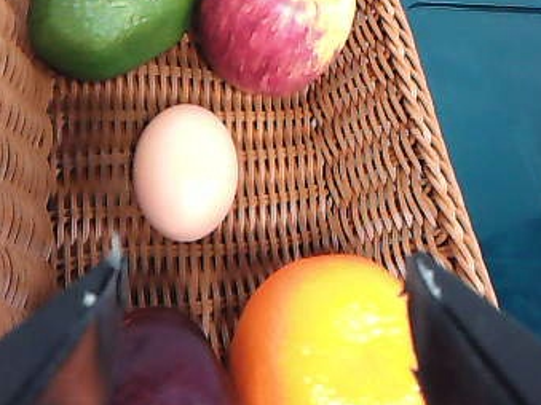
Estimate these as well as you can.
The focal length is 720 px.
Quick check: width of the egg?
4.4 cm
How far would I have to move to get from the dark plum at column 165, row 402 to the egg at column 187, row 171 in a straight line?
9.2 cm
How distant is the basket at column 3, row 120 from the avocado at column 114, row 7?
6.5 cm
